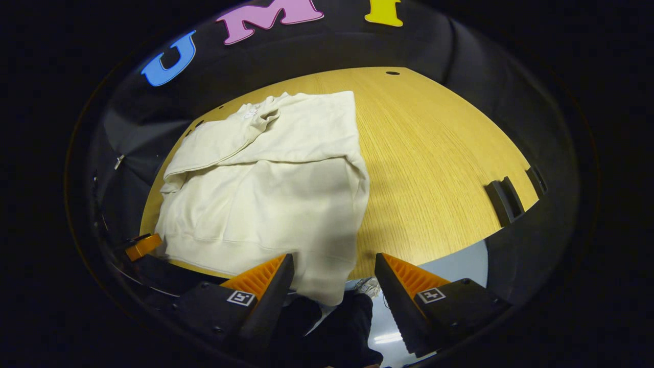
Which lies at the greater depth: the spot at 374,239 or the spot at 318,152?
the spot at 318,152
Need the closer of the spot at 342,73 and the spot at 209,257 to the camera.
the spot at 209,257
From the camera, how far is the spot at 339,271, in cm?
13.9 centimeters
How far away does the spot at 302,263 sit from the point where this was shot, in cm?
14.9 centimeters
Give me the depth of the spot at 313,77. I need it in cm.
50.4 centimeters
How far do you reckon the spot at 209,257 is from the spot at 313,77, in cm?
69.9 centimeters
